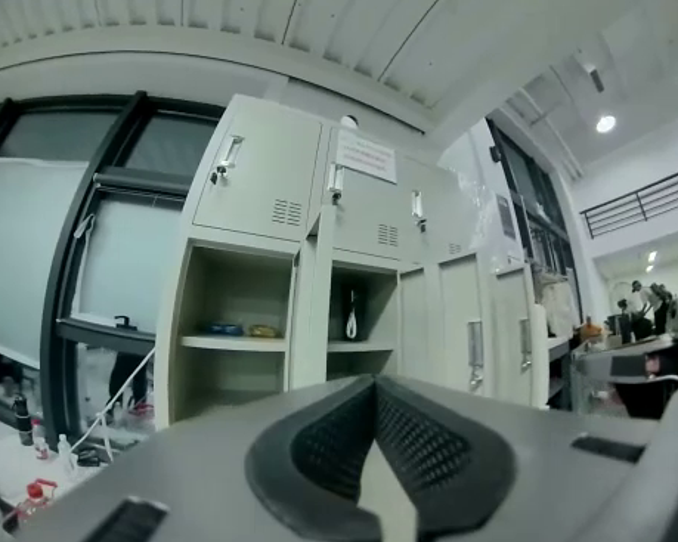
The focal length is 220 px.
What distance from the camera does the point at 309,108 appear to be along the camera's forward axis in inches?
48.49

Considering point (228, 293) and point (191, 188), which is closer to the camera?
point (191, 188)

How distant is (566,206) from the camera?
338.0 centimetres

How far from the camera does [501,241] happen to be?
38.39 inches

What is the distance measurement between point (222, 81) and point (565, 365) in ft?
10.175

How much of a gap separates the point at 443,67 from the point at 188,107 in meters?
1.858

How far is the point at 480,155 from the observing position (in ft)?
6.174

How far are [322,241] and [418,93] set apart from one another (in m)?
1.876

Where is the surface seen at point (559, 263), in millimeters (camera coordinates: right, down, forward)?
(3768, -111, 2772)

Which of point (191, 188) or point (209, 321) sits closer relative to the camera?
point (191, 188)

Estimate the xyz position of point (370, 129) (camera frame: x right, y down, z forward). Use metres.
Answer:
(0.191, -0.980, 1.371)

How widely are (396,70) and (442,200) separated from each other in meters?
1.291

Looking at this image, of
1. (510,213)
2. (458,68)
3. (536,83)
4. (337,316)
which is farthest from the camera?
(536,83)

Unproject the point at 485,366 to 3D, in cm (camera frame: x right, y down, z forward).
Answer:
(27.4, 18.8, 35.3)

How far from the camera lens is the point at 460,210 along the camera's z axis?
797 mm

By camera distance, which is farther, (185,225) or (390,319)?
(390,319)

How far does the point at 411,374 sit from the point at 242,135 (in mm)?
795

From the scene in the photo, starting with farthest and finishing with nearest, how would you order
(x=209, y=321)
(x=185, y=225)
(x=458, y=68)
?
(x=458, y=68) → (x=209, y=321) → (x=185, y=225)

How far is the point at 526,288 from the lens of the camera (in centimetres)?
48.4

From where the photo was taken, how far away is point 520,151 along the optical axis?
11.185 feet

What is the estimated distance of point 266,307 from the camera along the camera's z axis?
0.824 metres

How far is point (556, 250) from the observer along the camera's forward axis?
111.40 inches

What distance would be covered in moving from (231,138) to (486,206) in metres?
1.172
